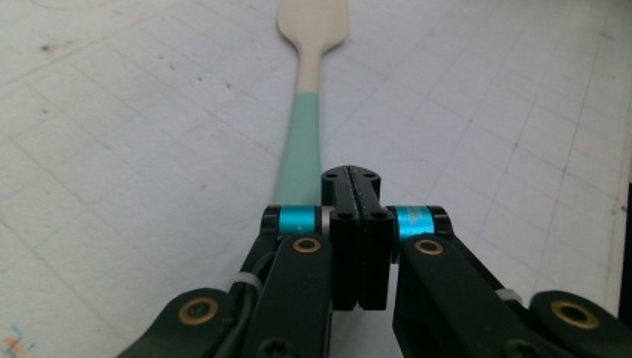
Q1. Give the depth of the spot at (160, 254) relative to the camera. A rough figure will do. Spell it out.
A1. eleven centimetres

Q2. Give the depth of the spot at (286, 230) relative to the camera. A rough figure will do. Spell it out.
A2. eight centimetres

Q3. Give the depth of the spot at (433, 202) relative to the camera. A rough figure will do. Spell it out.
A3. thirteen centimetres

Q4. Give the depth of the spot at (316, 118) relative to the camera. A rough figure will do. Spell it out.
A4. fifteen centimetres

Q5. Give the depth of the spot at (601, 58) relative to the camera. A rough figure will do. Spell it out.
A5. twenty-one centimetres

Q6. Give the depth of the spot at (512, 182) relative to the camera. A rough figure will do. Spell it out.
A6. fourteen centimetres

Q7. At what distance from the camera does the spot at (555, 203) appear? A rough figure will do. Spell it out.
A7. fourteen centimetres

Q8. Next, the distance between the spot at (601, 58) and the spot at (160, 254). A rough figure will do. Spell it out.
A8. twenty-eight centimetres

